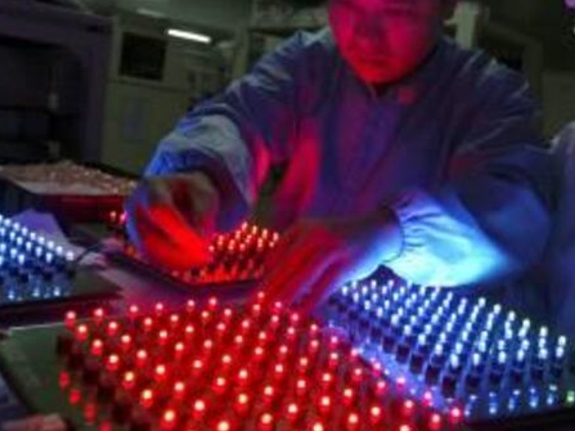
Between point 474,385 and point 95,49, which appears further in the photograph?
point 95,49

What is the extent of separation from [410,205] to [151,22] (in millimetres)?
5020

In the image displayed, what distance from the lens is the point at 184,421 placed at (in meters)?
0.55

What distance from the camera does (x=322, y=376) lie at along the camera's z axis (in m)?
0.64

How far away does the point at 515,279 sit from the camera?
132cm

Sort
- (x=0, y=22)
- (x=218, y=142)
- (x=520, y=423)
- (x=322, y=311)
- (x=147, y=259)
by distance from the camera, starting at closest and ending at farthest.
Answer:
(x=520, y=423), (x=322, y=311), (x=147, y=259), (x=218, y=142), (x=0, y=22)

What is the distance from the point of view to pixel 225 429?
0.53 metres

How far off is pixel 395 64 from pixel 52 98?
114cm

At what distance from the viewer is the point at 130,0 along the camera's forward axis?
6.73 m

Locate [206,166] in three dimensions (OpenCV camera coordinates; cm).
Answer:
(-15, -9, 129)

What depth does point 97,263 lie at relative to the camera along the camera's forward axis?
1.13 metres

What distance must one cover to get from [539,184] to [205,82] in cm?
481

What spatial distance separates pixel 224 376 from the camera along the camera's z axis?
2.07ft

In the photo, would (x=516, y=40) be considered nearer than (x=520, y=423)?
No

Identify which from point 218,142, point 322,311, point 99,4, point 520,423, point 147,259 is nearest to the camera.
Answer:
point 520,423

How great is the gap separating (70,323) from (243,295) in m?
0.34

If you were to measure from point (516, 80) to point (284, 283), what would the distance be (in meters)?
0.78

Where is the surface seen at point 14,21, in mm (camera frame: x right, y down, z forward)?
(-720, -516, 1896)

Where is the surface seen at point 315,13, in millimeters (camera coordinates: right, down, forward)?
(145, -1018, 3471)

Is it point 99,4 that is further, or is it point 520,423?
point 99,4

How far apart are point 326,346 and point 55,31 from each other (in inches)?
61.8

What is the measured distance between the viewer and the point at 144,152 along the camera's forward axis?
3.61m

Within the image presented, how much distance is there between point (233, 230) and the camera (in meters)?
1.24
